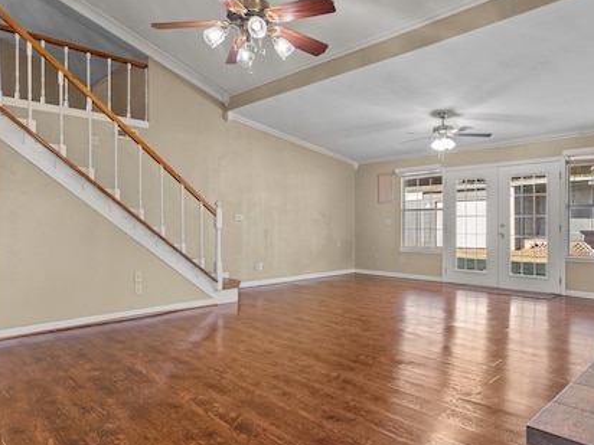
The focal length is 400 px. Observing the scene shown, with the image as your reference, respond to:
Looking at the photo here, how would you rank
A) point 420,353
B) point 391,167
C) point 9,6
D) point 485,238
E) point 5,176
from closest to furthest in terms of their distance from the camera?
point 420,353, point 5,176, point 9,6, point 485,238, point 391,167

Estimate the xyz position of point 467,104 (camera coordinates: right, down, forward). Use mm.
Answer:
(2258, -1550, 5243)

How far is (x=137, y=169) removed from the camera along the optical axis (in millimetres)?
5826

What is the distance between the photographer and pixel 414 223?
26.6ft

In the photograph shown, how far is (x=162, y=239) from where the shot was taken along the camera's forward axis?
15.8 ft

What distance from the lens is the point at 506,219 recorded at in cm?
673

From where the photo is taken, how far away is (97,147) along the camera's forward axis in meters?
5.48

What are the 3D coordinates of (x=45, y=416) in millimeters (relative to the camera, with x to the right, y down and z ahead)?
(-1421, 1106, 2301)

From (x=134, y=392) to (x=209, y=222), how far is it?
405cm

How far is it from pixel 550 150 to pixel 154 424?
21.9 ft

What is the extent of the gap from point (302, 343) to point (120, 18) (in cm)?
493

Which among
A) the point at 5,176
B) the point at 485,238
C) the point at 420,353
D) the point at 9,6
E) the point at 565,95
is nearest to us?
the point at 420,353

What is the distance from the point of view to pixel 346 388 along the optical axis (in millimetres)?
2626

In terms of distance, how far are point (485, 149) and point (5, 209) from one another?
22.7 ft

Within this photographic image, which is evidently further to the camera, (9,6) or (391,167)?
(391,167)

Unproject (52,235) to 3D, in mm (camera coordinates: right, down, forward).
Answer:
(-2470, 137, 4160)

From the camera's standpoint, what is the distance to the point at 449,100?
5171 millimetres

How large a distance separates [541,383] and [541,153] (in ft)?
16.0

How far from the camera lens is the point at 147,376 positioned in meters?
2.89

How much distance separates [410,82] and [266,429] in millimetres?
4205

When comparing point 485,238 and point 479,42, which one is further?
point 485,238

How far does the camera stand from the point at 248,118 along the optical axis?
23.0 feet

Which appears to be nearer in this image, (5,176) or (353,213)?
(5,176)
